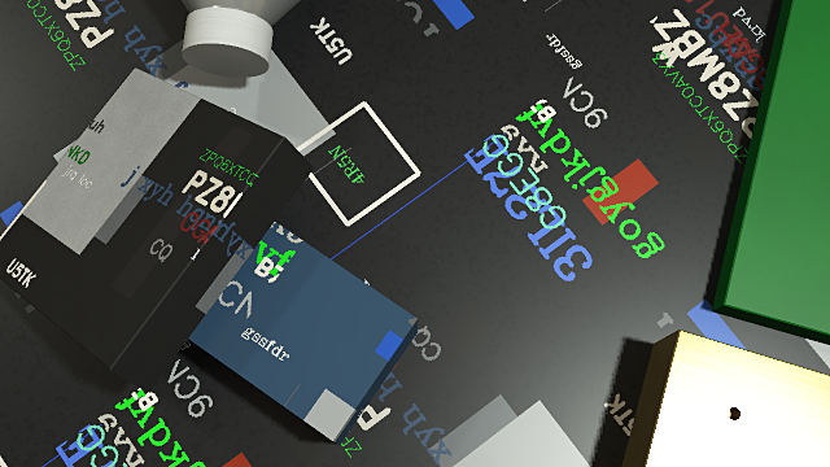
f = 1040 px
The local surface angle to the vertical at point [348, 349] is 90°.
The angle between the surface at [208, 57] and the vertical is 0°.
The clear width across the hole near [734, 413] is 4 millimetres.
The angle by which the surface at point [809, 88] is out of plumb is 90°.
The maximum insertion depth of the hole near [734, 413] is 7 millimetres.
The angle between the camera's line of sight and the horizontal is 77°.
